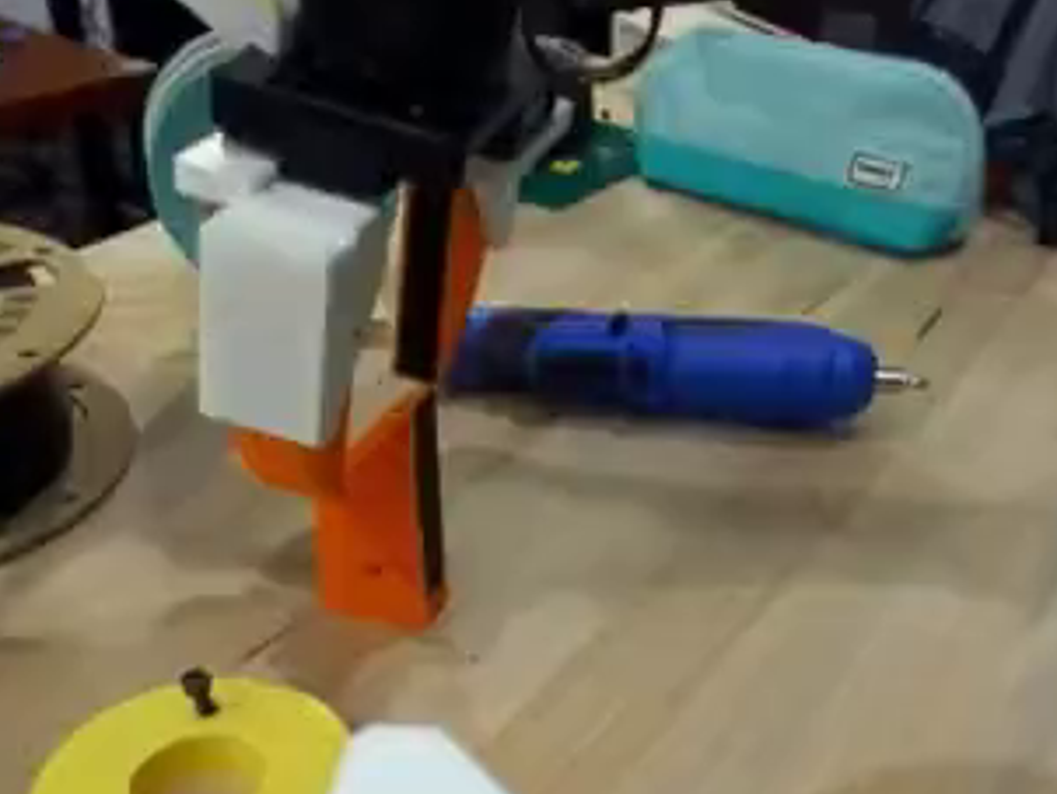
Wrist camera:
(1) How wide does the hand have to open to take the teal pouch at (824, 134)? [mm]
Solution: 100mm
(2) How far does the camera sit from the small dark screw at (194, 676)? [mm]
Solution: 379mm
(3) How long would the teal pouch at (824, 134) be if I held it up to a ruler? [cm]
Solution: 22.4cm
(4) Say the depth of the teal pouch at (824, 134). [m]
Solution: 0.758m
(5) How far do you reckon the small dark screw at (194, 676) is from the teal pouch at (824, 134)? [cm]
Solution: 53.2cm
